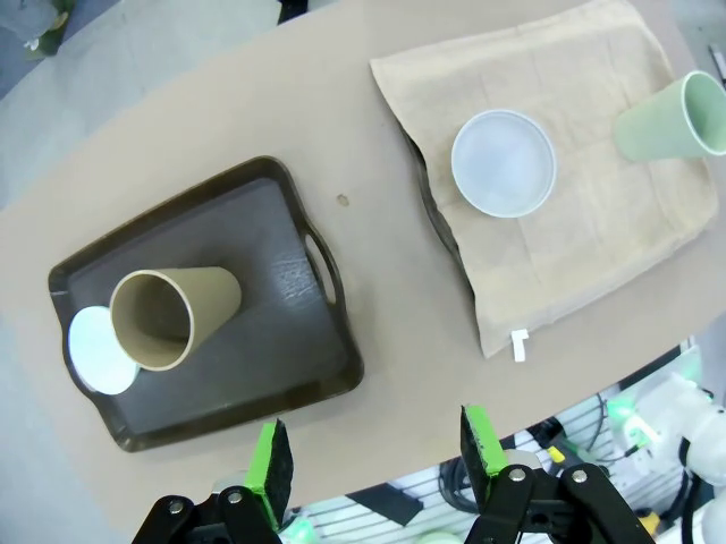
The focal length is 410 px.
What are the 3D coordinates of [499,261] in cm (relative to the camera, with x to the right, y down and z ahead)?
(15.8, -2.1, 45.4)

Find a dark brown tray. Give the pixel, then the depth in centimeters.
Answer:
(262, 227), 46.7 centimeters

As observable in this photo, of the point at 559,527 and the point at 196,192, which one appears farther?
the point at 196,192

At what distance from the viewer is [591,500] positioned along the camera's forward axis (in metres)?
0.076

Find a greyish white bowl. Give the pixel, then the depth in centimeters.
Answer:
[505,162], 43.4 centimeters

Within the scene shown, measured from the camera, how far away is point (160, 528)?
0.267ft

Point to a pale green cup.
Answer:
[669,119]

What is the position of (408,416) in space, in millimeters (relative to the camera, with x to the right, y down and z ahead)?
(59, 171, 495)

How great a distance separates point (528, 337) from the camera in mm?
477

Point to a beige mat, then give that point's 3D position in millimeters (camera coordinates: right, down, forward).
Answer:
(590, 238), at (277, -50, 446)

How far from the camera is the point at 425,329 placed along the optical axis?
48.0 cm

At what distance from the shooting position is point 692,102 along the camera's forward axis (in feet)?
1.048

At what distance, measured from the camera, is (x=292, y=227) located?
18.35 inches

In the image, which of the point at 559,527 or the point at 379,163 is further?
the point at 379,163

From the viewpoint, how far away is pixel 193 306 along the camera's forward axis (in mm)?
319

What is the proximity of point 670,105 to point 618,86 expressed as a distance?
164 mm

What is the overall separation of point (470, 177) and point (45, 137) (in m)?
1.842

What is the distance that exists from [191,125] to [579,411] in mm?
759

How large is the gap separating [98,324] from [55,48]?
1800mm

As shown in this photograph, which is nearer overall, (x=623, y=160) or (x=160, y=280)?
(x=160, y=280)

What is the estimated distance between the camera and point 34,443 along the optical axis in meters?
1.504

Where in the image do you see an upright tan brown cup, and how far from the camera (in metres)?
[171, 319], 0.419 metres
